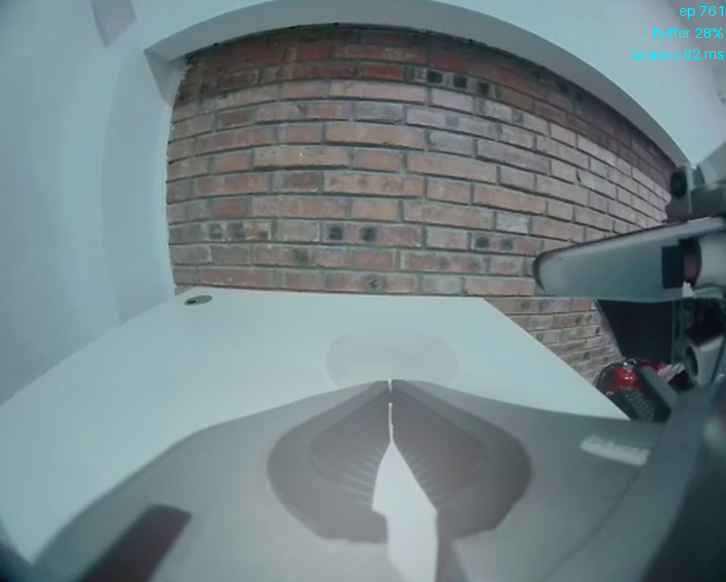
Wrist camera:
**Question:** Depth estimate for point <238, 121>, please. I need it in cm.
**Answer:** 39.7 cm

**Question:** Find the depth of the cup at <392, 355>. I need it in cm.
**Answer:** 29.6 cm

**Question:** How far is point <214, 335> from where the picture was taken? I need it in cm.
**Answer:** 31.6 cm

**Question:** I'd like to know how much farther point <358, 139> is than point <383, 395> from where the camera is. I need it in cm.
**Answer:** 31.6 cm

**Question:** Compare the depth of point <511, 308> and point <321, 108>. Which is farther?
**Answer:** Point <511, 308>

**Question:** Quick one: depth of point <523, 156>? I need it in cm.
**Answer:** 40.4 cm

